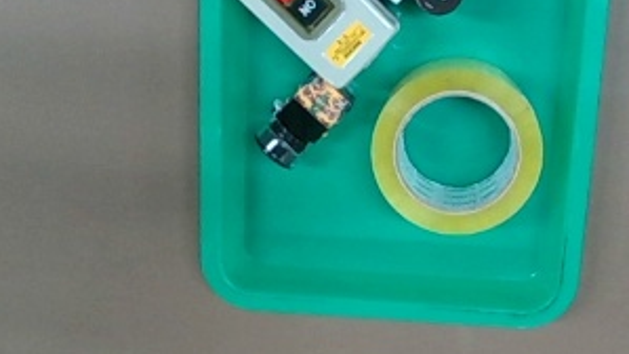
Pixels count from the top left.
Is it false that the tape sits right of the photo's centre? No
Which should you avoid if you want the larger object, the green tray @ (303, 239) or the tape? The tape
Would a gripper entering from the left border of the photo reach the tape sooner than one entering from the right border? No
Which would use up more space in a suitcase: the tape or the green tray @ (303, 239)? The green tray
